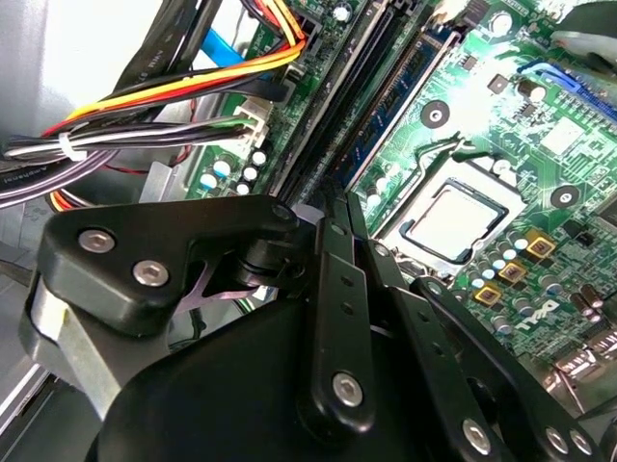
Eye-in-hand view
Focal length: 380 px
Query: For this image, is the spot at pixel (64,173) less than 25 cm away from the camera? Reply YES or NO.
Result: YES
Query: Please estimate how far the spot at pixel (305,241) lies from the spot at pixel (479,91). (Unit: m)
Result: 0.097 m
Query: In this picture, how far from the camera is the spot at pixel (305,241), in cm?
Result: 12.1 cm
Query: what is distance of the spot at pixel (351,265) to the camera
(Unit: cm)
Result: 10.4 cm
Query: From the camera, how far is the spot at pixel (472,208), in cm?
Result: 17.6 cm
